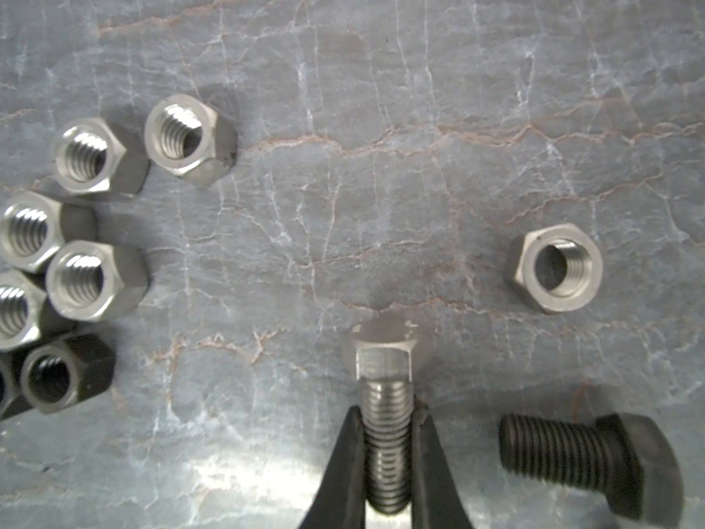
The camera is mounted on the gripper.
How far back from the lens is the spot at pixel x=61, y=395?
11.1 centimetres
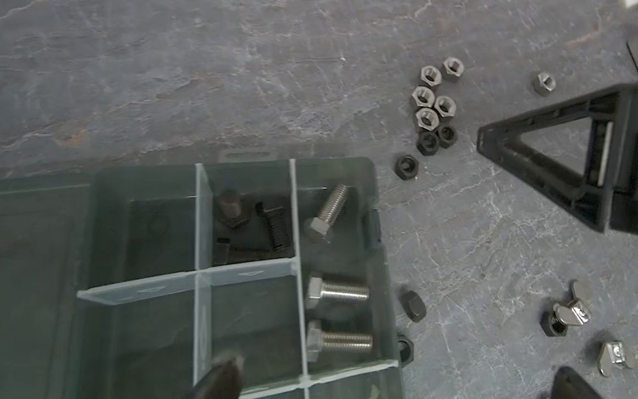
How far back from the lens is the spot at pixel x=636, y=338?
31.8 centimetres
